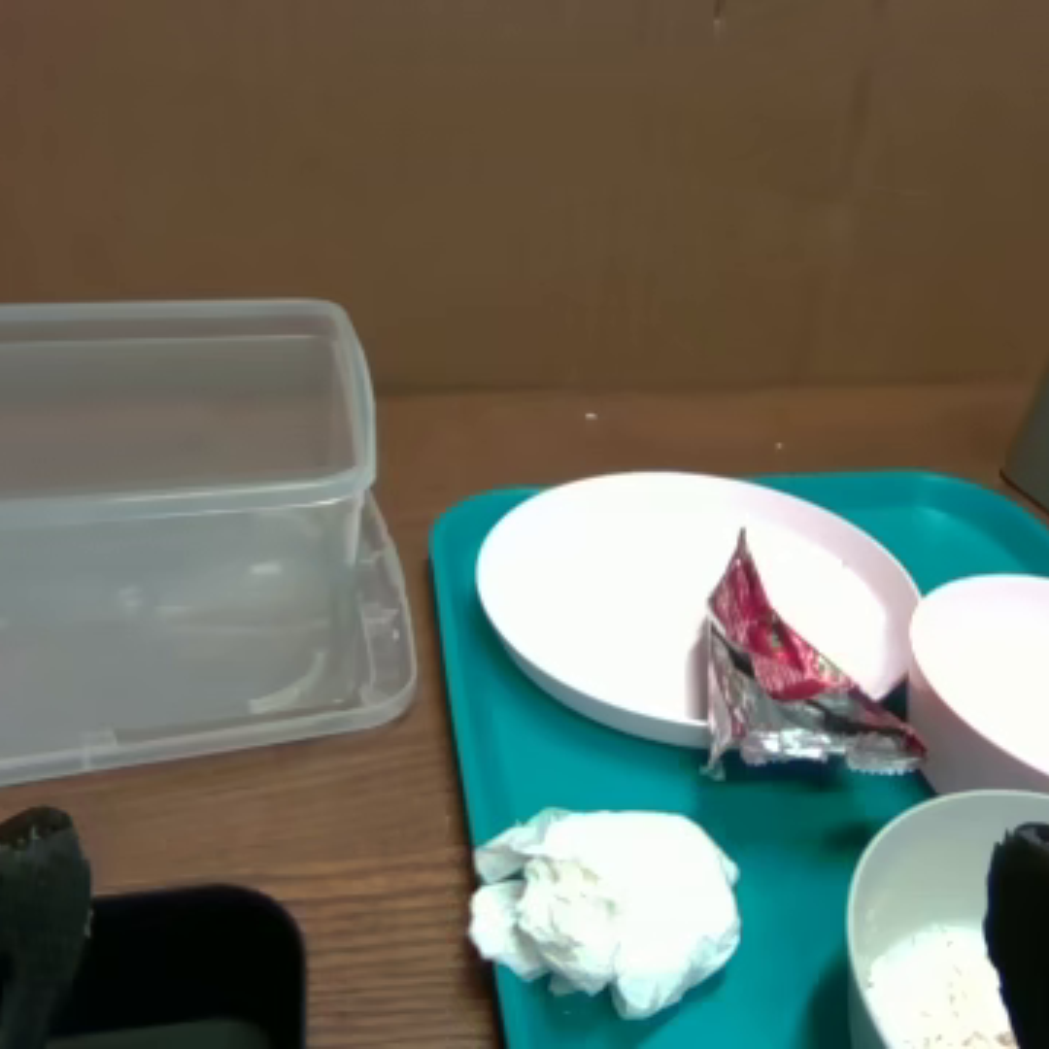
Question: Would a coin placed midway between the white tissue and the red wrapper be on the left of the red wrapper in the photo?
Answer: yes

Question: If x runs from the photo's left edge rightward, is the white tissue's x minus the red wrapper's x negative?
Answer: yes

